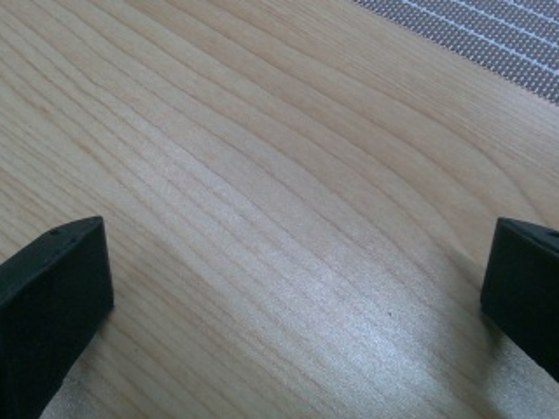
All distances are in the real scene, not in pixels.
Could you work out the distance between point (388,81) and point (275,18)?
~2.0 in
Estimate how far from the lens point (507,266) is.
About 3.1 in.
How far away from the viewer does point (388,81) sit?
I'd estimate 5.1 in.
What's the depth of point (275,18) in this frame?
Roughly 5.6 in from the viewpoint.
Is point (381,37) more remote from the camera than point (456,238)? Yes or no?
yes
What depth would a depth sensor at the camera report for point (540,288)?
Roughly 2.9 in.
How far off is point (285,206) from whoever took this picture?
4.2 in or so.
